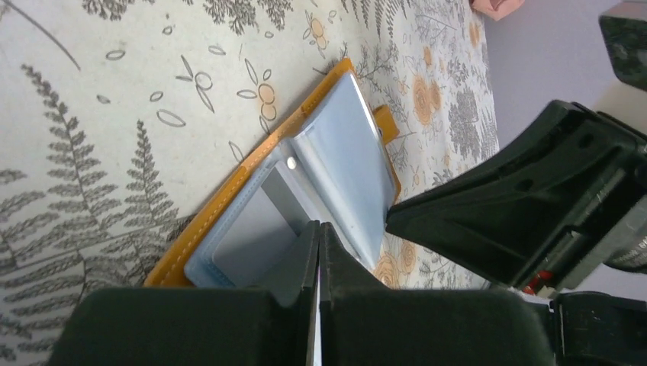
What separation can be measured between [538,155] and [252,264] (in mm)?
166

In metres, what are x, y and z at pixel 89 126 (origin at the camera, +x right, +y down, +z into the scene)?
(-0.066, -0.017, 0.091)

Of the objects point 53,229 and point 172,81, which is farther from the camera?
point 172,81

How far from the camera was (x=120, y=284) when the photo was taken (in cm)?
9.4

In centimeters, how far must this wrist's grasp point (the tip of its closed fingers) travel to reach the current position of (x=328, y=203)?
1.6

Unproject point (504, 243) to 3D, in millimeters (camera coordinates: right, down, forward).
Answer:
(102, 32, 185)

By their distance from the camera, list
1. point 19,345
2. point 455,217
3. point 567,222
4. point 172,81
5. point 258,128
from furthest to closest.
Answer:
1. point 455,217
2. point 567,222
3. point 258,128
4. point 172,81
5. point 19,345

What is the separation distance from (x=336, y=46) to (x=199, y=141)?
11.3 cm

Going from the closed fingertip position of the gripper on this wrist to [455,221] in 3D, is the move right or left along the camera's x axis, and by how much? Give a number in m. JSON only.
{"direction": "right", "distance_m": 0.078}

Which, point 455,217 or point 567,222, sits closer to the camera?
point 567,222

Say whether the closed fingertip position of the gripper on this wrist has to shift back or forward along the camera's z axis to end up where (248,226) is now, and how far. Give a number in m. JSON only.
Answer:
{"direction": "back", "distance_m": 0.022}

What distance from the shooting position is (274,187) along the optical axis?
13.9cm

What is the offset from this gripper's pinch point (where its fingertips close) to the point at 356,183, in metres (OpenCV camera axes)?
(0.019, -0.020, 0.028)

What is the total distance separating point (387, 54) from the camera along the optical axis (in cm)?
24.9

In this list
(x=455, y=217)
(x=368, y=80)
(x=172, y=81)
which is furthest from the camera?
(x=368, y=80)

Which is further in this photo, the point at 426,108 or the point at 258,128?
the point at 426,108

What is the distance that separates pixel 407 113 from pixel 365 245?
0.448 feet

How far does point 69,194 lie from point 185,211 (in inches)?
1.31

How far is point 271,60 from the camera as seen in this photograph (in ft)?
0.490

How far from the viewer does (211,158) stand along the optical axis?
0.121 meters

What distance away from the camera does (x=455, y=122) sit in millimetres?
383

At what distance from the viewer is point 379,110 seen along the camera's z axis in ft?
0.725

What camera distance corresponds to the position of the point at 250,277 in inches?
4.93

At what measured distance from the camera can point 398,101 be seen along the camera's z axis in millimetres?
258

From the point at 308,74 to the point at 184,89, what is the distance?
7.3cm

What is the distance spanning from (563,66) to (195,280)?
68.6 centimetres

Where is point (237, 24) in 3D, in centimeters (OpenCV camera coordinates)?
(-3.6, -6.7, 13.5)
